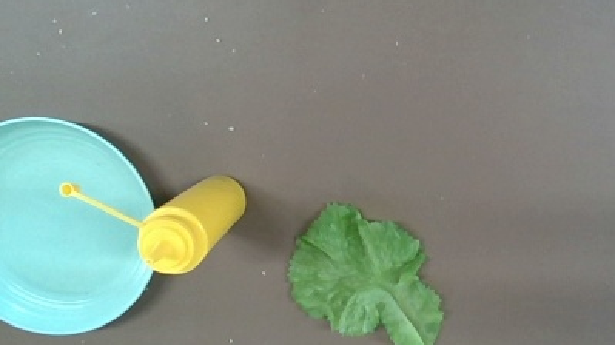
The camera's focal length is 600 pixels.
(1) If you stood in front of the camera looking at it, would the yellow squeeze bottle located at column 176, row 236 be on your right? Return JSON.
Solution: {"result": "yes"}
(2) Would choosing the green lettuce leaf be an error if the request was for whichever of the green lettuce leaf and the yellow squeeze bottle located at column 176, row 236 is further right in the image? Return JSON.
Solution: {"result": "no"}
